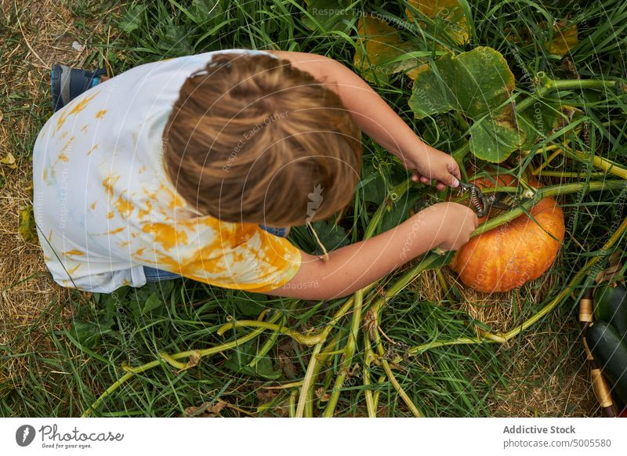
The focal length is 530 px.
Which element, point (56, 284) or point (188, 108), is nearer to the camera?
point (188, 108)

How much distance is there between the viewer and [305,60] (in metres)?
0.85

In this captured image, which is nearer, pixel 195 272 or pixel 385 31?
pixel 195 272

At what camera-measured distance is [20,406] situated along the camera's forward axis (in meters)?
1.03

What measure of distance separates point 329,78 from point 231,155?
0.83ft

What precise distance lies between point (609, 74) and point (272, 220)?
0.71 metres

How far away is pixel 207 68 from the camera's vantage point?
76 centimetres

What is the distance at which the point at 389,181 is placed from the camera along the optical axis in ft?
3.06

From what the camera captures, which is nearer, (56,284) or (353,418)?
(353,418)

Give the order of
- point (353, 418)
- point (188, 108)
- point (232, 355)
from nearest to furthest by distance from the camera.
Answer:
point (188, 108), point (353, 418), point (232, 355)

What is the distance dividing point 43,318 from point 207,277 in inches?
18.6

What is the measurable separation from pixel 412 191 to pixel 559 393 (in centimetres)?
50

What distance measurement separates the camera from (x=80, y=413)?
3.34 ft

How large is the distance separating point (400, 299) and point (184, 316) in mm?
415

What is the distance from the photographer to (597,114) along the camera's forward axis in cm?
97

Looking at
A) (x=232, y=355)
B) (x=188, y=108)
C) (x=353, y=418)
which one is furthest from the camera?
(x=232, y=355)

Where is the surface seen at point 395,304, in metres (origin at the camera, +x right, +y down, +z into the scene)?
(0.16, 0.14, 1.01)

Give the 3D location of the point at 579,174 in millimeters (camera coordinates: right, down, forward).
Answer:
(469, -95, 938)

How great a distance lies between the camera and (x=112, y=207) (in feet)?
2.46

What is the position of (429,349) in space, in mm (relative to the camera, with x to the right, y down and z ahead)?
(220, 232, 1016)

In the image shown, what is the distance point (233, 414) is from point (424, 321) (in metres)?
0.41

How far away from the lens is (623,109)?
930 millimetres

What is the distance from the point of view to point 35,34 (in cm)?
106
